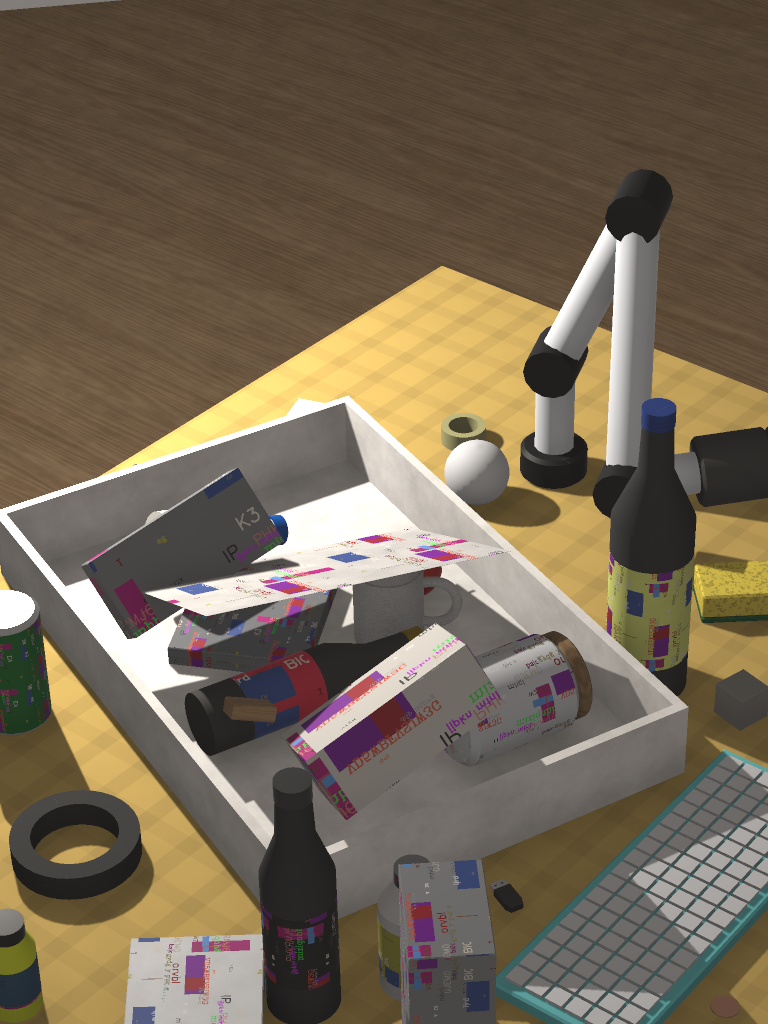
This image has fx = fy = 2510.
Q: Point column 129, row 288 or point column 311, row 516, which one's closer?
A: Point column 311, row 516
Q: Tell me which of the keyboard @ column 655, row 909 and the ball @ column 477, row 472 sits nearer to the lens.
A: The keyboard
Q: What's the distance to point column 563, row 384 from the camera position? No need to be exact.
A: 252 centimetres
